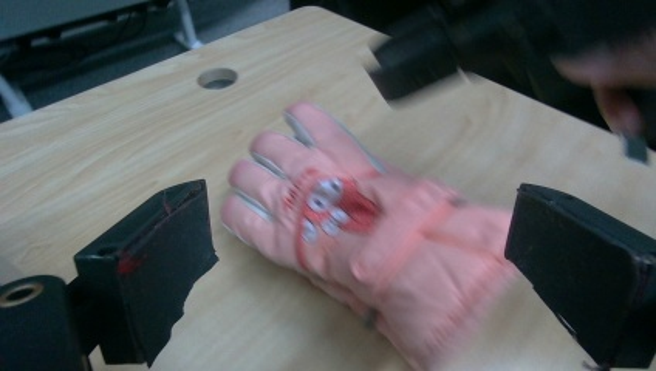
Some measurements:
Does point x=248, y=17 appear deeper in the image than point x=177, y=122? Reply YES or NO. YES
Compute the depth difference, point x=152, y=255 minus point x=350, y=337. -15.8 centimetres
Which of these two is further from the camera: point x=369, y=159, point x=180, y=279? point x=369, y=159
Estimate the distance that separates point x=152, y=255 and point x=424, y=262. 13.0 centimetres
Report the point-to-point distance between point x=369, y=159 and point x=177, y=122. 24.3 centimetres
